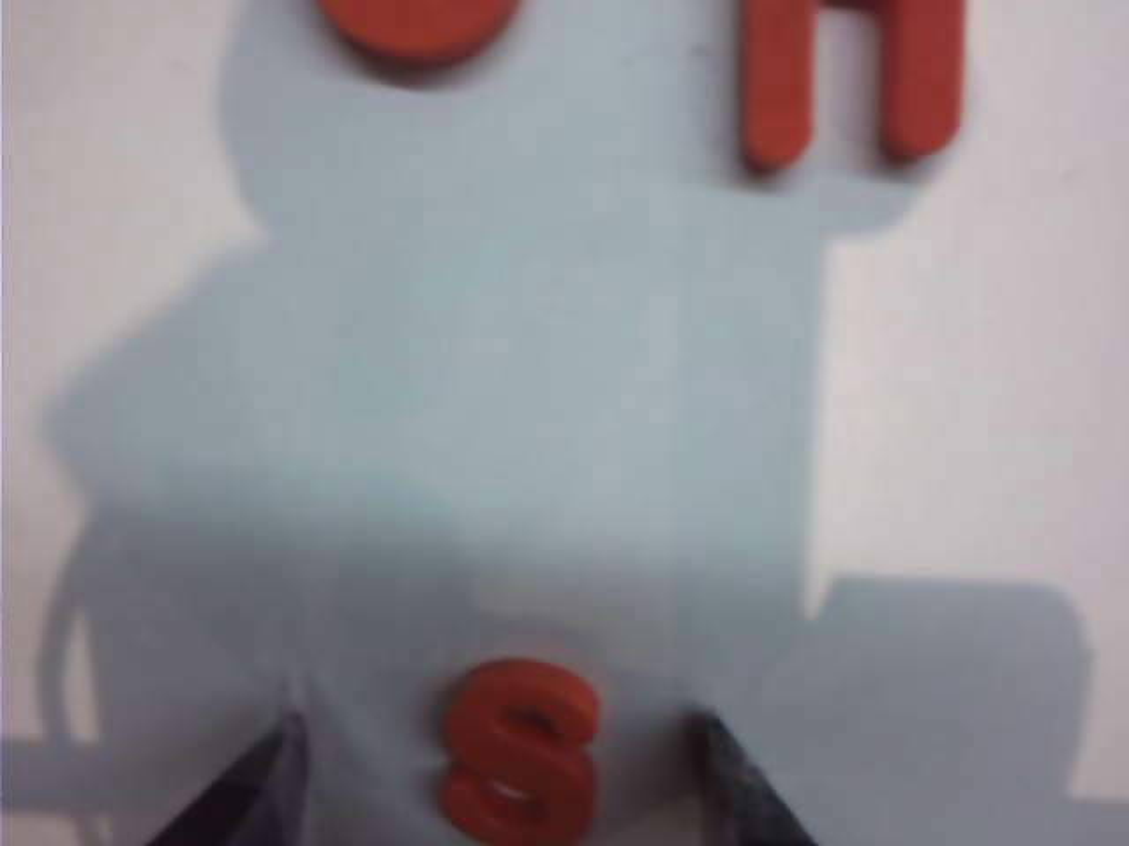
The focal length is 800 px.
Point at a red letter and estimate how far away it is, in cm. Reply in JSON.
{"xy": [519, 785], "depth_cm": 10.0}
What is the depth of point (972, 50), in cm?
8.4
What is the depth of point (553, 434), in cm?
9.5
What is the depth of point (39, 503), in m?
0.101
